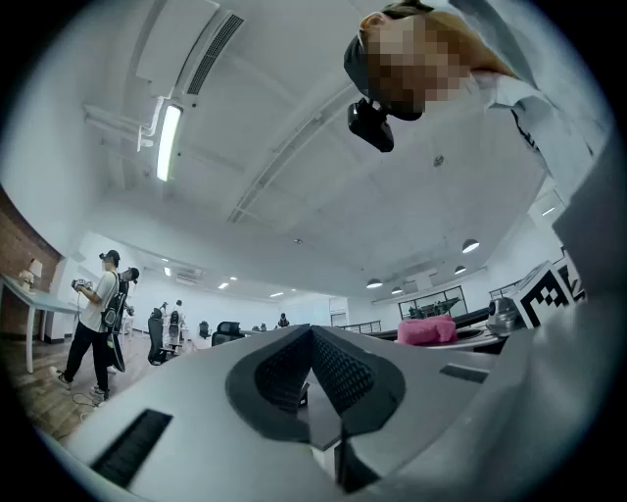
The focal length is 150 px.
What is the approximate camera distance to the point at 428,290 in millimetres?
5362

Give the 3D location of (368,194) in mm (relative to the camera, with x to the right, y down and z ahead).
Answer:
(1223, -1246, 3071)

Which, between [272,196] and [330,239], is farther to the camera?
[330,239]

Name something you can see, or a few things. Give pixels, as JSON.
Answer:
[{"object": "pink cloth", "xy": [427, 331]}]

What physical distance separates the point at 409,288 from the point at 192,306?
9549mm

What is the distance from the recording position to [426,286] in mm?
5334

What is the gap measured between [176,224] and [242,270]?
5.689ft

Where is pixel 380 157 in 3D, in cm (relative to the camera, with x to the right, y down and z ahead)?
(119.4, -166.9, 226.5)

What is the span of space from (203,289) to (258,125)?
6629 millimetres

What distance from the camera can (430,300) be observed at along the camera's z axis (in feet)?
17.397

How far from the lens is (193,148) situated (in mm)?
1659

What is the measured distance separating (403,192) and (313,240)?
9.208 ft

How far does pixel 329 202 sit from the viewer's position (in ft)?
10.609

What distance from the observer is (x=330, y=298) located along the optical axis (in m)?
5.857

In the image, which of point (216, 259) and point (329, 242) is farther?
point (329, 242)

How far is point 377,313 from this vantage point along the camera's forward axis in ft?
19.327

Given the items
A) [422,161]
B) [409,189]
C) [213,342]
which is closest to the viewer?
[213,342]

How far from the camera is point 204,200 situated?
8.708ft
